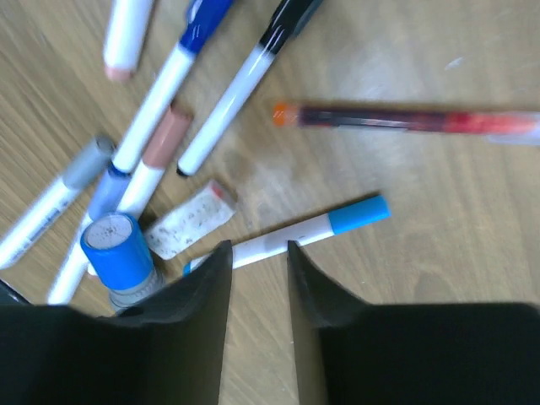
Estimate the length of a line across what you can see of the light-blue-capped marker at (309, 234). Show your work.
Physical size ≈ 1.2 cm
Edge pixels: (305, 221), (312, 242)
Size in the image = sqrt((312 - 305)^2 + (242 - 221)^2) = 22 px
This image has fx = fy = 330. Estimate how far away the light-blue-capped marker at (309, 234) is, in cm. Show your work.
Depth = focal length * physical size / size in the image = 330 * 1.2 / 22 = 18.0 cm
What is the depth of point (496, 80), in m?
0.140
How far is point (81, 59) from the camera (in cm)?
14.3
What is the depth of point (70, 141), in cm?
16.4
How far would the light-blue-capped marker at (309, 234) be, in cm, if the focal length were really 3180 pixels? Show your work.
Depth = focal length * physical size / size in the image = 3180 * 1.2 / 22 = 173.5 cm
